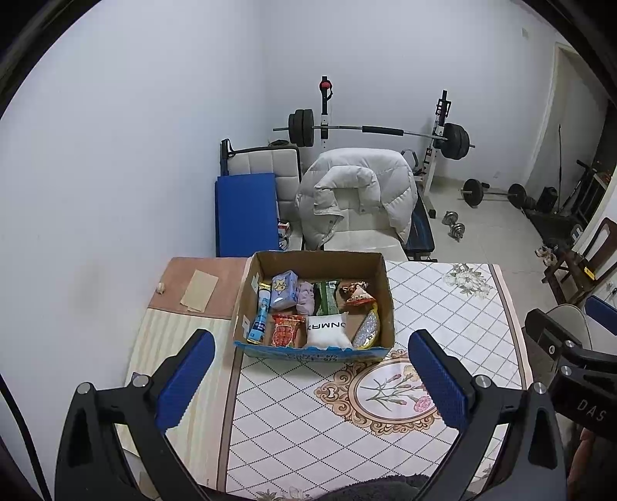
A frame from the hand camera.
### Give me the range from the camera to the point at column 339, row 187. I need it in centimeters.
100.6cm

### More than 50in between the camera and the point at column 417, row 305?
nope

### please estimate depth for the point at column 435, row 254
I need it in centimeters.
160.3cm

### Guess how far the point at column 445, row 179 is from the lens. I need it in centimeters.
214.3cm

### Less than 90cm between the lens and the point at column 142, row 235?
yep

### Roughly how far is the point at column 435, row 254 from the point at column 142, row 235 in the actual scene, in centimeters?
177.8cm

